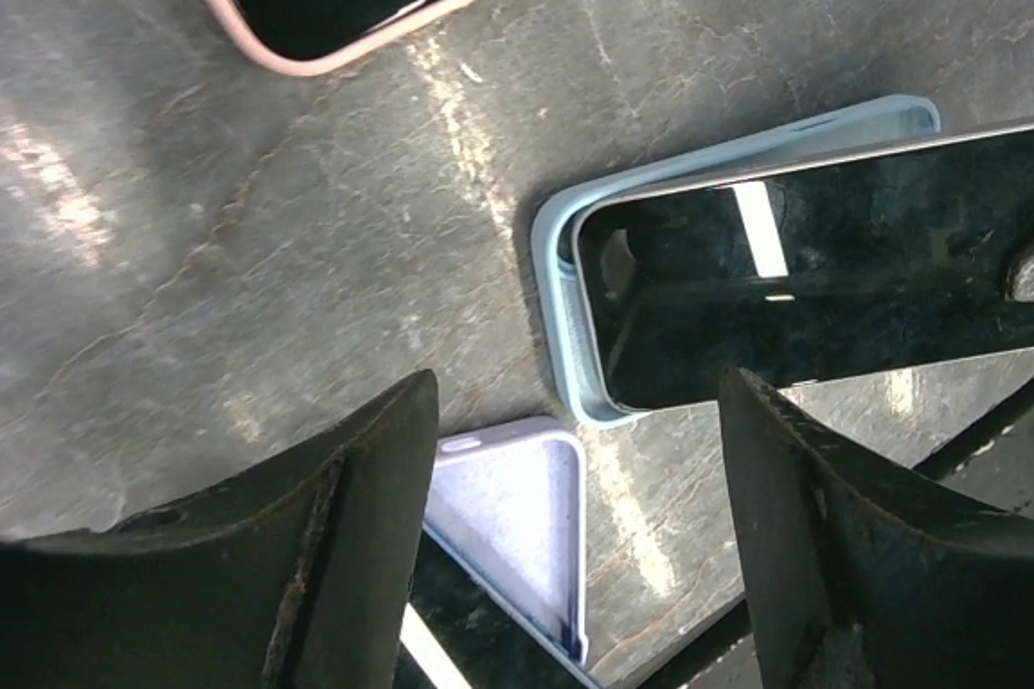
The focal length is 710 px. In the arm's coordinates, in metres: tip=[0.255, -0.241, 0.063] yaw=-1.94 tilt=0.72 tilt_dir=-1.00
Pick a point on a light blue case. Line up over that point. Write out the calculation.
Light blue case: at (892, 117)
Going straight down, the gripper lands at: (487, 309)
Gap right in the image: about 0.139 m
Gap up in the image: about 0.048 m
Image right, in the arm's axes = (cos(yaw), sin(yaw)) = (cos(-1.94), sin(-1.94)) = (-0.361, -0.933)
Image up, in the arm's axes = (-sin(yaw), cos(yaw)) = (0.933, -0.361)
Move = gap right * image right + gap up * image up = 0.139 * (-0.361, -0.933) + 0.048 * (0.933, -0.361) = (-0.005, -0.147) m
Target = tip + move = (0.255, -0.241) + (-0.005, -0.147) = (0.250, -0.388) m
Length of the move = sqrt((-0.005)^2 + (-0.147)^2) = 0.147 m
Already lined up (within 0.02 m)? 0.147 >= 0.02, so no
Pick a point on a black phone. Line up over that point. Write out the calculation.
Black phone: at (522, 682)
Going straight down, the gripper lands at: (487, 309)
Gap right in the image: about -0.001 m
Gap up in the image: about -0.120 m
Image right, in the arm's axes = (cos(yaw), sin(yaw)) = (cos(-1.94), sin(-1.94)) = (-0.361, -0.933)
Image up, in the arm's axes = (-sin(yaw), cos(yaw)) = (0.933, -0.361)
Move = gap right * image right + gap up * image up = -0.001 * (-0.361, -0.933) + (-0.120) * (0.933, -0.361) = (-0.112, 0.044) m
Target = tip + move = (0.255, -0.241) + (-0.112, 0.044) = (0.143, -0.197) m
Length of the move = sqrt((-0.112)^2 + 0.044^2) = 0.120 m
Already lined up (within 0.02 m)? 0.120 >= 0.02, so no
